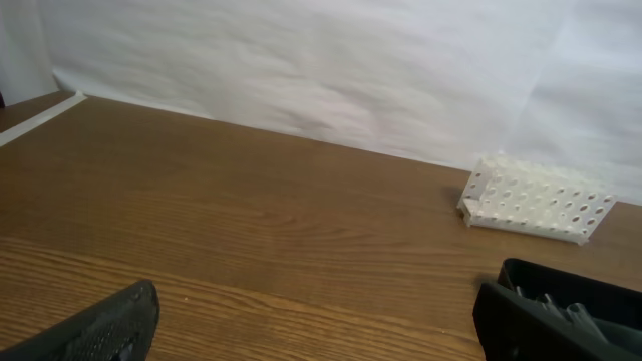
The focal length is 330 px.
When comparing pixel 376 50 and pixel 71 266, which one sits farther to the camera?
pixel 376 50

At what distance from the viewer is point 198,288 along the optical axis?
30.0cm

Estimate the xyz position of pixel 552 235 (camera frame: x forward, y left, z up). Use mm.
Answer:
(463, -343, -77)

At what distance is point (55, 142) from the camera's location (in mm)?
481

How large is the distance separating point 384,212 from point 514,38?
0.357 m

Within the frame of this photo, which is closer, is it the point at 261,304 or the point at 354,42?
the point at 261,304

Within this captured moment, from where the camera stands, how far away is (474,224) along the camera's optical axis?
466mm

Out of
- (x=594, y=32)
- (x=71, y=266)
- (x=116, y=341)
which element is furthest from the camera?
(x=594, y=32)

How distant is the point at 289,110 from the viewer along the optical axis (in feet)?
2.034

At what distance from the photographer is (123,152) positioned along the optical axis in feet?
1.594

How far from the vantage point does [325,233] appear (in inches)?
15.77

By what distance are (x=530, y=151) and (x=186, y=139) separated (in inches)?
24.50

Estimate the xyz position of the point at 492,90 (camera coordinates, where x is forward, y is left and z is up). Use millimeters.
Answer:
(558, -308, 157)

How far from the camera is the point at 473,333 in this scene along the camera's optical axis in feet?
0.998

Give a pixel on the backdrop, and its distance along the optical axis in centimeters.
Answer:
[301, 60], 57.1 centimeters

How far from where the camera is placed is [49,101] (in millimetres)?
602

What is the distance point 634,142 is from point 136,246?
0.796 metres

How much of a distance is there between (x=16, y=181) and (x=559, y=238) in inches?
28.48
